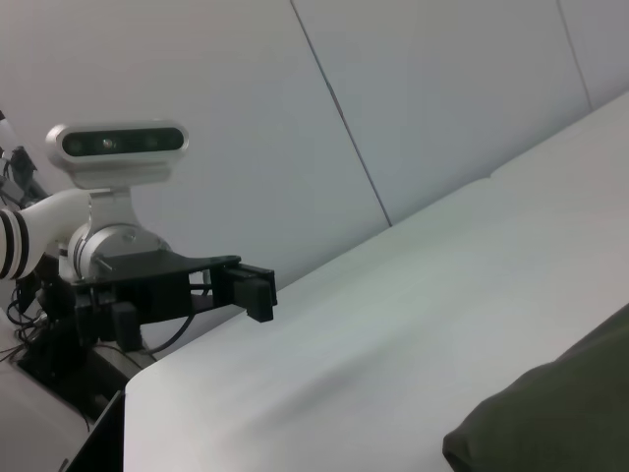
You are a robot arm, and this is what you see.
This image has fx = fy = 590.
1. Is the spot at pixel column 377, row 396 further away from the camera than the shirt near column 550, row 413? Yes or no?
yes
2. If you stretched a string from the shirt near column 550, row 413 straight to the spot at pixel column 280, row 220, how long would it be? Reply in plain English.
Straight-line distance, the shirt near column 550, row 413 to the spot at pixel column 280, row 220: 53.9 cm.
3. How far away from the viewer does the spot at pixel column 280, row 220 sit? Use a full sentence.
By my estimate, the spot at pixel column 280, row 220 is 87.0 cm from the camera.
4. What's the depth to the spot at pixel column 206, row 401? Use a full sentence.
Measured from the camera, the spot at pixel column 206, row 401 is 65.1 cm away.
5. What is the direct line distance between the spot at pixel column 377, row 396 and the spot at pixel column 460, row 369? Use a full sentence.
The segment joining the spot at pixel column 377, row 396 and the spot at pixel column 460, row 369 has a length of 7.3 cm.
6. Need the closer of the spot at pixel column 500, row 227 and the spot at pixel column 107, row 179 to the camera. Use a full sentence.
From the camera's viewpoint, the closer of the spot at pixel column 500, row 227 and the spot at pixel column 107, row 179 is the spot at pixel column 107, row 179.
